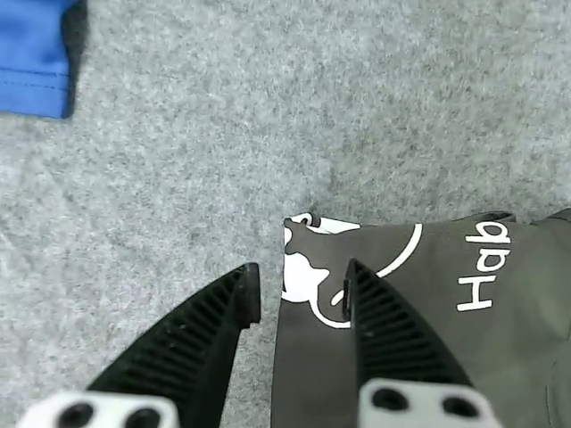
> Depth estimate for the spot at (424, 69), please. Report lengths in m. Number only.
0.192
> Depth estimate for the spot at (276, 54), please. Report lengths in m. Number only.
0.184
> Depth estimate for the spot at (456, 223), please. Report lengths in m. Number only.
0.198
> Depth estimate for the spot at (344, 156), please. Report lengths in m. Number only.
0.195
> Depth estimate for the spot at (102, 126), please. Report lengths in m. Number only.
0.182
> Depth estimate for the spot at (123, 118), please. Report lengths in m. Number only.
0.182
